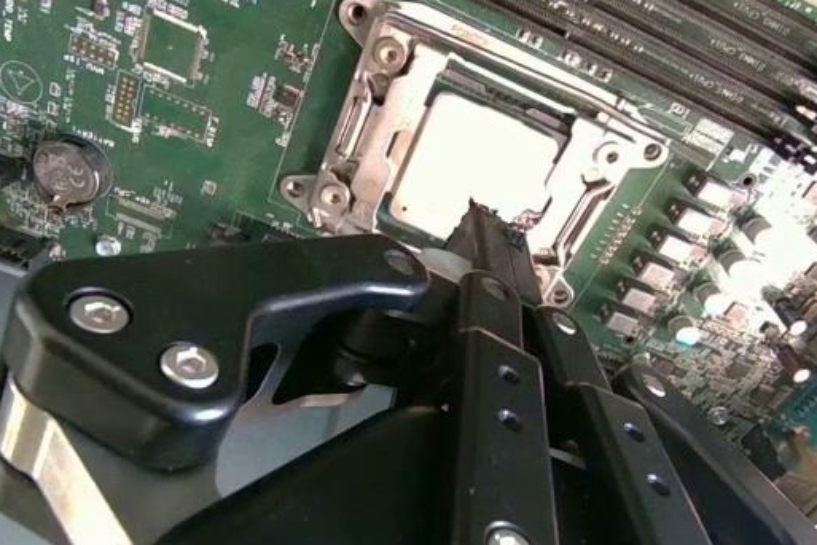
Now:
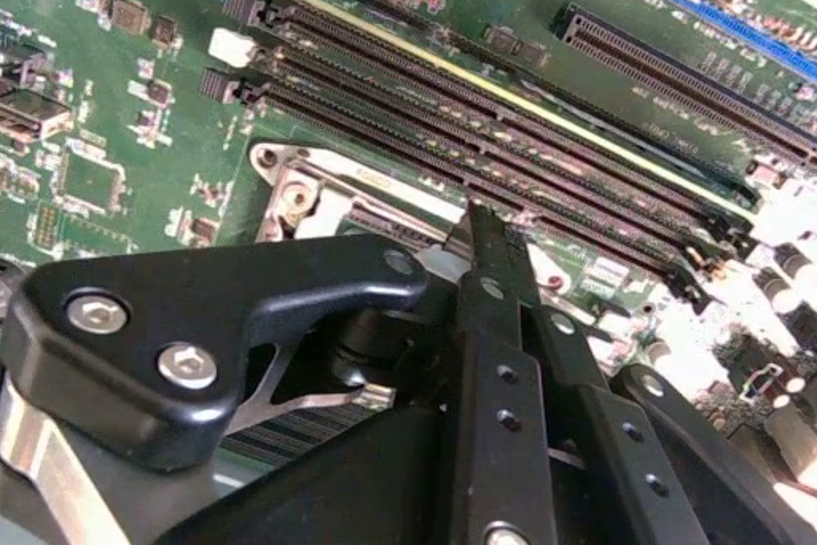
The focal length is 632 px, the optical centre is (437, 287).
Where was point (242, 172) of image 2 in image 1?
[330, 32]
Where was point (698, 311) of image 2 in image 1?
[810, 172]
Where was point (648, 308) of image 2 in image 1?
[749, 180]
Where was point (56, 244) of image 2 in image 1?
[134, 119]
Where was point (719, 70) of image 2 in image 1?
out of view
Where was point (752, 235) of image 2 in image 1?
out of view
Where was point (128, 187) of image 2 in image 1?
[210, 52]
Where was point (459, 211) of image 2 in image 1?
[556, 70]
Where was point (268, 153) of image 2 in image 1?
[357, 9]
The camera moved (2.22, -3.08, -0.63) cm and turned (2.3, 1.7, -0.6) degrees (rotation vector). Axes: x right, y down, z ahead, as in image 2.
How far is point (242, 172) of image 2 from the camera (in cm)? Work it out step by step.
Same point in image 1: (330, 32)
Lens distortion: small
Without the rotation = (330, 32) rotated by (-2.3, -1.7, 0.6) degrees = (315, 59)
Disparity in y = 59 − 172 = -113 px
Pixels from centre = 59 − 287 = -228 px
Depth = (focal length × move down − pixels from centre × move ahead) ÷ disparity = (632 × (-3.08) − (-228) × (-0.63)) ÷ (-113) = (-1946.56 − 143.64) ÷ (-113) = -2090.2 ÷ (-113) = 18.5 cm
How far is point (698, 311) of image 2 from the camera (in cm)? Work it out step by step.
Same point in image 1: (810, 172)
Lens distortion: small
Without the rotation = (810, 172) rotated by (-2.3, -1.7, 0.6) degrees = (784, 203)
Disparity in y = 203 − 311 = -108 px
Pixels from centre = 203 − 287 = -84 px
Depth = (focal length × move down − pixels from centre × move ahead) ÷ disparity = (632 × (-3.08) − (-84) × (-0.63)) ÷ (-108) = (-1946.56 − 52.92) ÷ (-108) = -1999.48 ÷ (-108) = 18.5 cm
